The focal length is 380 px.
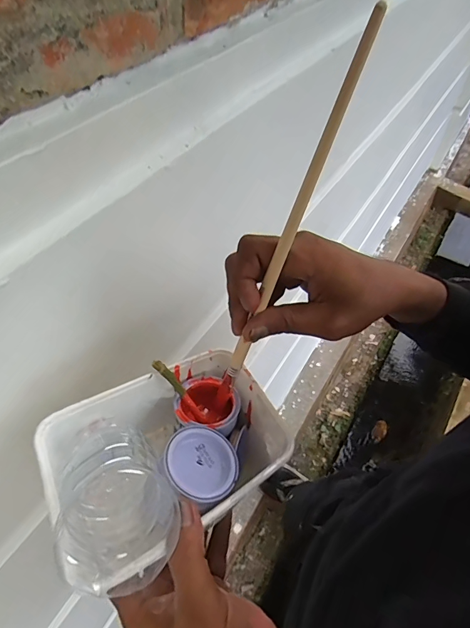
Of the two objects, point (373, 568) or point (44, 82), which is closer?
point (44, 82)

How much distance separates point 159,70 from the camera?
33.8 centimetres

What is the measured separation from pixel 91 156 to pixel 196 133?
0.134 m

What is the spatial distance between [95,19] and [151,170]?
115 mm

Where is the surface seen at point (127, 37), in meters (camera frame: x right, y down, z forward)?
(-0.085, -0.220, 0.300)

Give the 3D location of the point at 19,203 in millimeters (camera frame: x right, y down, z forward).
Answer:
(-154, -79, 277)

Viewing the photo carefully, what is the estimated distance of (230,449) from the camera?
12.05 inches

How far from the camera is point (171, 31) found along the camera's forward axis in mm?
332

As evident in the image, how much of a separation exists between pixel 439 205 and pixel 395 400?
119.9cm

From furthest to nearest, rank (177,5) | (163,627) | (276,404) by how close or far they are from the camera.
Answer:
(276,404) > (177,5) > (163,627)

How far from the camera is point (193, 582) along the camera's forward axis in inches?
9.17

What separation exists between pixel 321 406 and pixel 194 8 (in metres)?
1.515

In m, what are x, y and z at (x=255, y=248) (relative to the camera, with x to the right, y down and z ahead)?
(0.013, -0.043, 0.250)

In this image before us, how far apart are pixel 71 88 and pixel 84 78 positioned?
0.014m

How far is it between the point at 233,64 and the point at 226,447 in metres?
0.382

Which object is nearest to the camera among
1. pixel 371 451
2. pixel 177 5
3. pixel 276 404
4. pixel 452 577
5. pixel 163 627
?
pixel 163 627

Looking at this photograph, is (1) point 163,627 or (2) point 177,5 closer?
(1) point 163,627

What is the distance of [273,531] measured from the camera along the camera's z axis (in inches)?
55.69

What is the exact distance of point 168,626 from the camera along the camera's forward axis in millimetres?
246

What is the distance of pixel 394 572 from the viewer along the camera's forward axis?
298 mm

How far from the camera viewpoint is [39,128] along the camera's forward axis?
0.272m

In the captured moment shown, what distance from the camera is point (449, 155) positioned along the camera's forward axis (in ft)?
7.378

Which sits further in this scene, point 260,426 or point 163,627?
point 260,426
